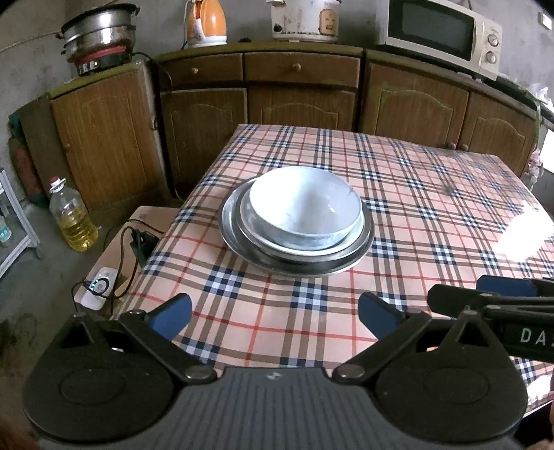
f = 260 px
Q1. Working left-to-right across the frame, which of the white rice cooker and the orange kettle gets handled last, the white rice cooker or the orange kettle?
A1. The white rice cooker

Q2. To slide the orange kettle toward the white rice cooker, which way should I push it, right or left, from the camera's view?
A2. Right

